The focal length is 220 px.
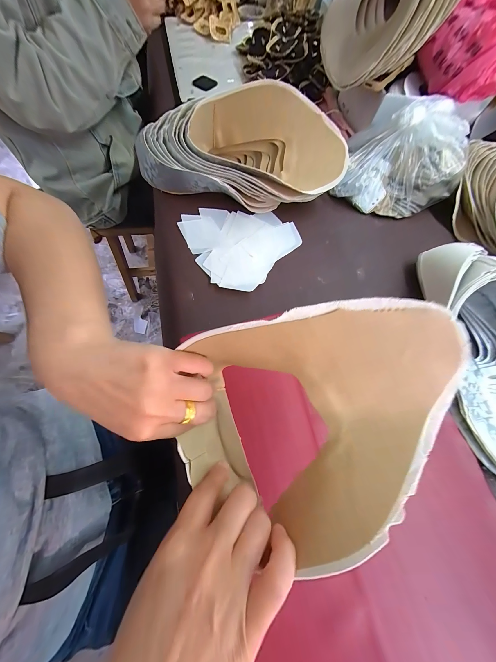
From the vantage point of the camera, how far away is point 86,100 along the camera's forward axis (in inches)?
16.40

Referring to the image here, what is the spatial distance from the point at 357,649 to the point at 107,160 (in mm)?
881

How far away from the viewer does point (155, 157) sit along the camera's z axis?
0.323m

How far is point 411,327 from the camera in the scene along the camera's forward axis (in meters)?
0.131

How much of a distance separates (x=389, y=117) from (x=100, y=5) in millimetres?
538

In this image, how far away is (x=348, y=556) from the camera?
118 mm

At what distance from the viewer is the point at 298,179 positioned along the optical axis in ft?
1.193

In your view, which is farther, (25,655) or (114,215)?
(114,215)

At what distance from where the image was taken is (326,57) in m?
0.376

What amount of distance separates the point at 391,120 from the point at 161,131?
372 millimetres

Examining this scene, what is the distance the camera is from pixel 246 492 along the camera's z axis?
0.158 meters

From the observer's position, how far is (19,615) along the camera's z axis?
0.216m

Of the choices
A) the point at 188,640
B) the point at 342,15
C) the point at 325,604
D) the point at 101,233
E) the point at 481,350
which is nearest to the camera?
the point at 188,640

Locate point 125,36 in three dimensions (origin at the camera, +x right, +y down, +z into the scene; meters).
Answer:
(-0.229, -0.551, 0.407)

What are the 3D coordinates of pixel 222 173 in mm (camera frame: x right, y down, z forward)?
(-38, -234, 324)

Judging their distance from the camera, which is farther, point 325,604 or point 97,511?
point 97,511

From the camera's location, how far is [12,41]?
31.2 cm

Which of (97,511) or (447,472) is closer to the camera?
(447,472)

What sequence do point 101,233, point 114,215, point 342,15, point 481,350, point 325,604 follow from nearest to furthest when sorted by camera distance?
point 325,604, point 481,350, point 342,15, point 114,215, point 101,233

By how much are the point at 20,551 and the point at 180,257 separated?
532 mm

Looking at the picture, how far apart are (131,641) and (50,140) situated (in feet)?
2.411

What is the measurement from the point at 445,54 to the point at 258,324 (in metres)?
0.618

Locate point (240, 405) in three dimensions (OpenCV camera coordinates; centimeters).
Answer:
(-0.9, 8.4, 24.6)
